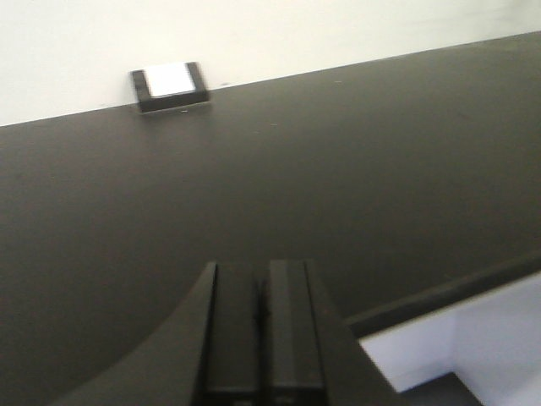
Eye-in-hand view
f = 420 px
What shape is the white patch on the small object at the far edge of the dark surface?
Roughly rectangular
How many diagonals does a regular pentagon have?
A regular pentagon has five diagonals.
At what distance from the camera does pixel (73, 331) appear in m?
0.322
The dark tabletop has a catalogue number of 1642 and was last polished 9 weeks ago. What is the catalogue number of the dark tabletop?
The dark tabletop's catalogue number is 1642.
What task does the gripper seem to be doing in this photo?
Unclear; perhaps moving over a table
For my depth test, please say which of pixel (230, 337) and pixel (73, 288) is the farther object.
pixel (73, 288)
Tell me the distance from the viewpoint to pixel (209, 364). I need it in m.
0.080
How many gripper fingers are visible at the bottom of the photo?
Two
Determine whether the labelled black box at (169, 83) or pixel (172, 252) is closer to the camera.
pixel (172, 252)
